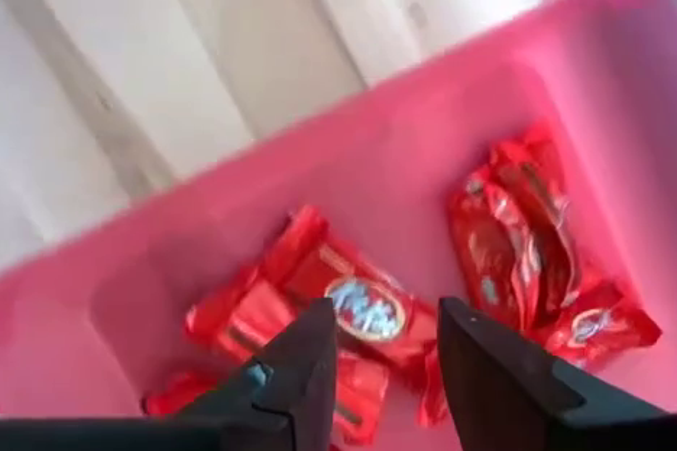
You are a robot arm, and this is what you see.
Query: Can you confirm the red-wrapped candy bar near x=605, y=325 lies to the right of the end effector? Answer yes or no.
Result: yes
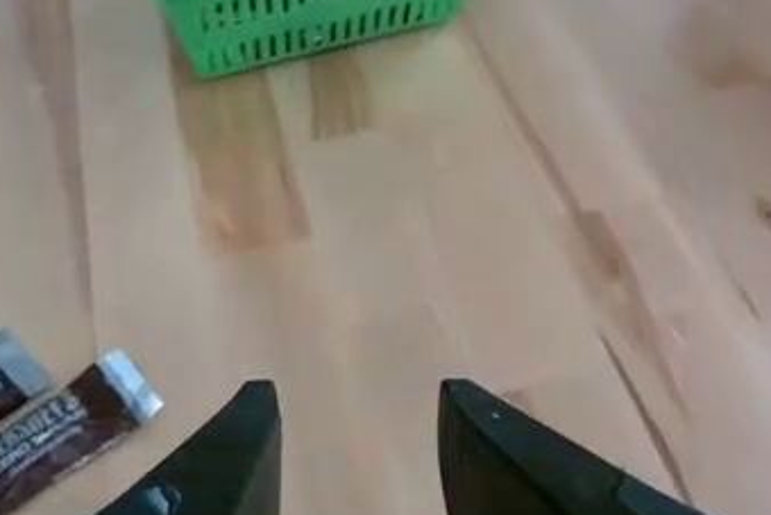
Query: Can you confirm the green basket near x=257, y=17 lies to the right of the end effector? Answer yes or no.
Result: no
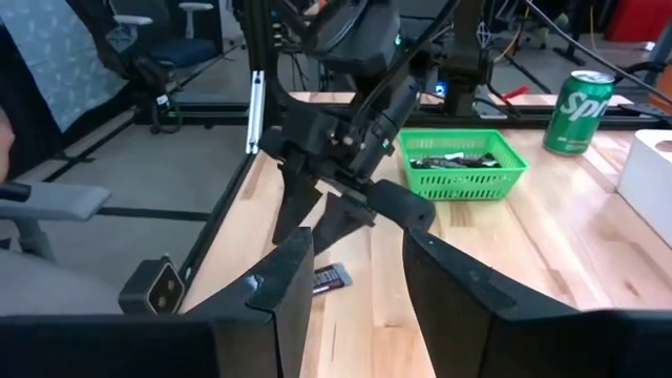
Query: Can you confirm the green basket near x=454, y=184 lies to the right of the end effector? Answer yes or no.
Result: yes
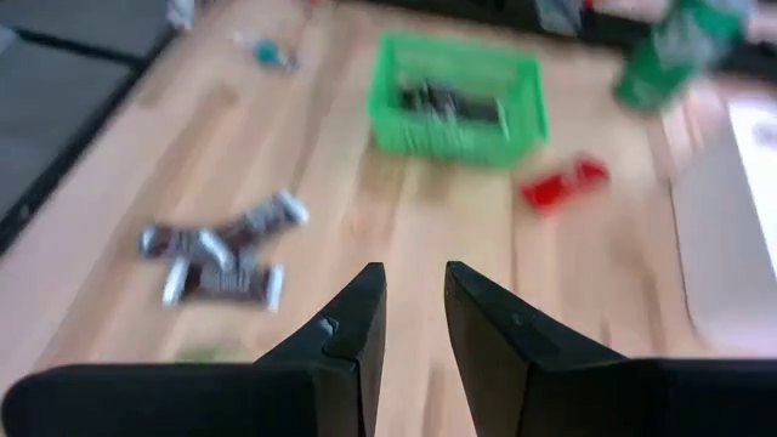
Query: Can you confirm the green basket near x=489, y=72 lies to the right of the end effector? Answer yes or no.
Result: yes
